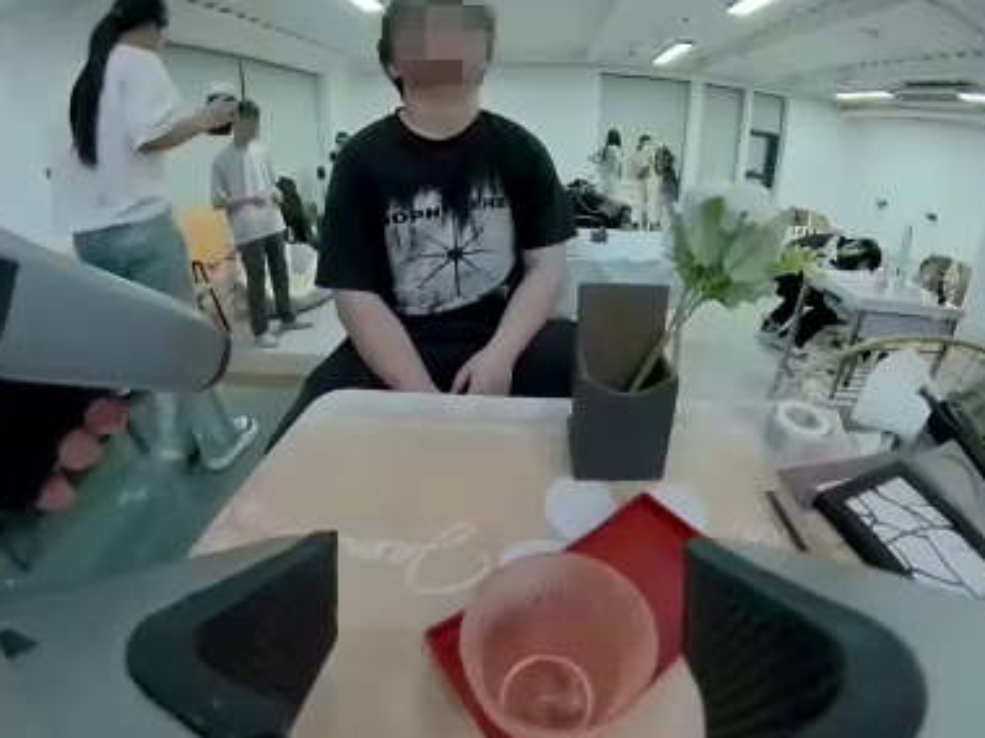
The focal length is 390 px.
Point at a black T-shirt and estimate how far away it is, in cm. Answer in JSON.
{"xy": [396, 245], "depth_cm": 66.9}
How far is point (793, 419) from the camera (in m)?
0.358
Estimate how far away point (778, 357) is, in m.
2.260
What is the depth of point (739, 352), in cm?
232.0
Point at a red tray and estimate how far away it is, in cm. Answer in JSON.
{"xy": [640, 539], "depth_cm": 26.4}
